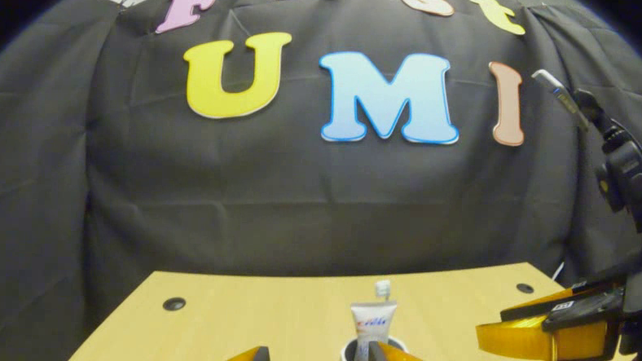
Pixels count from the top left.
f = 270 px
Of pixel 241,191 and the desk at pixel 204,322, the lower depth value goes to the desk at pixel 204,322.
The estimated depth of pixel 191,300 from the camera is 19 inches.
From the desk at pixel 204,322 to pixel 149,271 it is 17 inches.
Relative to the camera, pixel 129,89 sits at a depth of 25 inches.
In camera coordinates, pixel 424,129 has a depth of 26 inches.
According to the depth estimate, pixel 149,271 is 27 inches from the camera.
